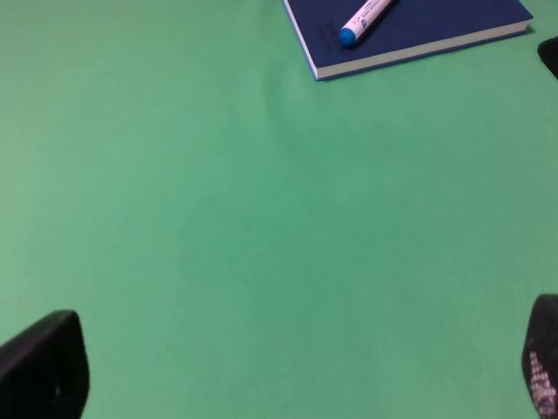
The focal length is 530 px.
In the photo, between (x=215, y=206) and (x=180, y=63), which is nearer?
(x=215, y=206)

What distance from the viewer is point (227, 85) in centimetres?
48.6

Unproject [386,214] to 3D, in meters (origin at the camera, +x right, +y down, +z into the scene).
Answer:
(0.084, 0.006, 0.410)

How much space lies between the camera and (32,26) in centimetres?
53.7

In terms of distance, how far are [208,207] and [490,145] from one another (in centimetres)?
23.7

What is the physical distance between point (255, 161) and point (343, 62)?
0.129 metres

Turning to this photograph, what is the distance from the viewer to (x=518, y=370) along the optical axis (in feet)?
1.133

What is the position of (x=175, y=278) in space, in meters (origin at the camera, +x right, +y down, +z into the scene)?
(-0.074, 0.052, 0.386)

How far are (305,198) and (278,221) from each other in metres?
0.030

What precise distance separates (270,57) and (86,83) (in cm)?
17.2

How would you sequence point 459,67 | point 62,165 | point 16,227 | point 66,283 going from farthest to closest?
point 459,67 > point 62,165 > point 16,227 > point 66,283

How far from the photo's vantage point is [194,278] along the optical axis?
0.385 metres

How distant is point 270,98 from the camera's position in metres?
0.477

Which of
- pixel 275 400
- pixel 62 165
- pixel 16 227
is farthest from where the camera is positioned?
pixel 62 165

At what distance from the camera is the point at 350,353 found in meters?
0.354

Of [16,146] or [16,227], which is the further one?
[16,146]

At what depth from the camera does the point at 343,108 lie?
1.536ft

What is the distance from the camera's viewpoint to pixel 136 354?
357 mm

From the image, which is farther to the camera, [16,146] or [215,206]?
[16,146]

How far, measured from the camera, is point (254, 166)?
1.435ft

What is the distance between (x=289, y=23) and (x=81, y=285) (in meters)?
0.319

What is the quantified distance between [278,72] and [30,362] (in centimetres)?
43.0

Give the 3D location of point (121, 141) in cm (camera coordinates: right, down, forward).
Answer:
(-13.3, -5.5, 45.5)
